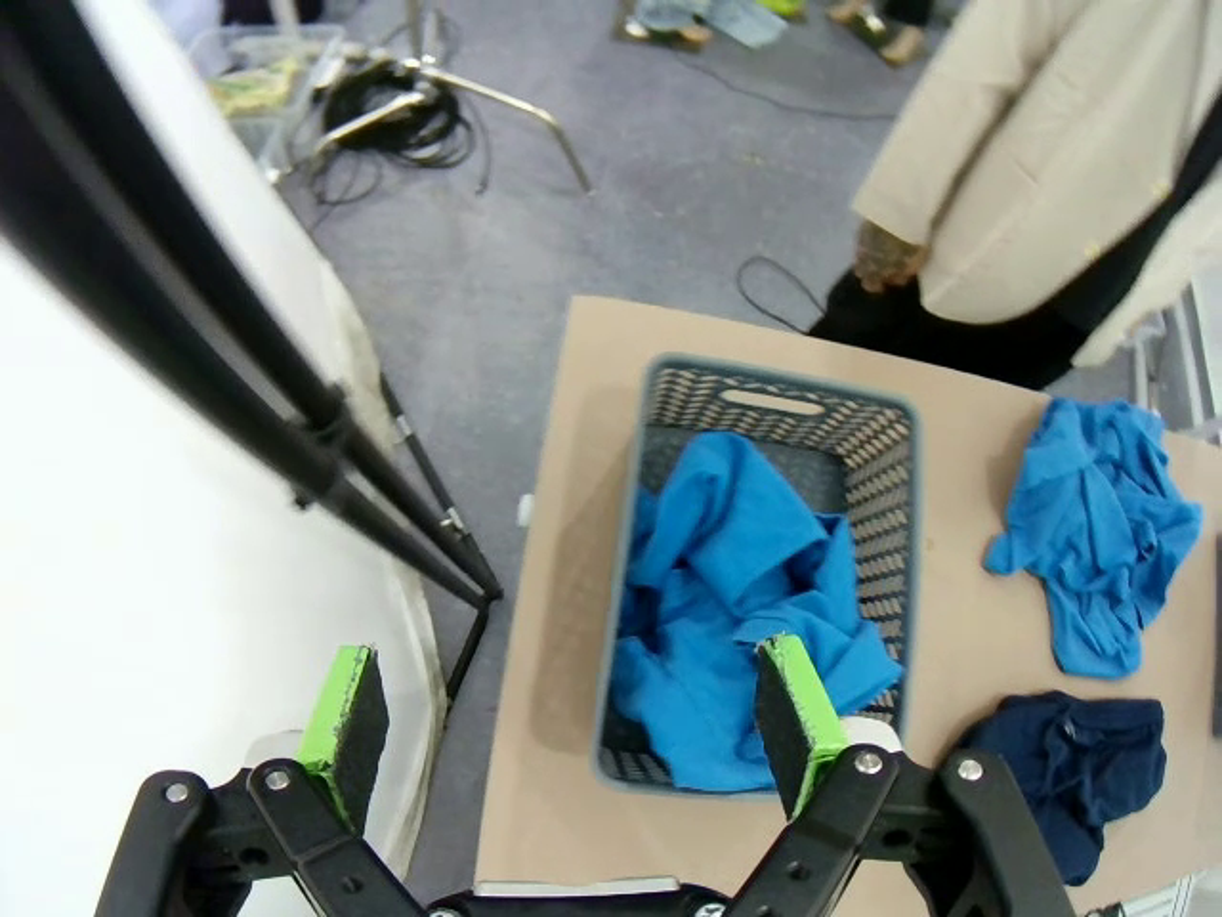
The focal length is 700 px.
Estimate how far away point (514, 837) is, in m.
0.508
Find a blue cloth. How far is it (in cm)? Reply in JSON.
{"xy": [736, 564], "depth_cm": 45.5}
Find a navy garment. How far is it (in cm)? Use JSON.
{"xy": [1089, 759], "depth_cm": 52.4}
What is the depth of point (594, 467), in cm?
59.6
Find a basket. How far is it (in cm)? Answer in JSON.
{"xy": [842, 444], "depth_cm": 59.0}
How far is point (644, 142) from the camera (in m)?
1.745
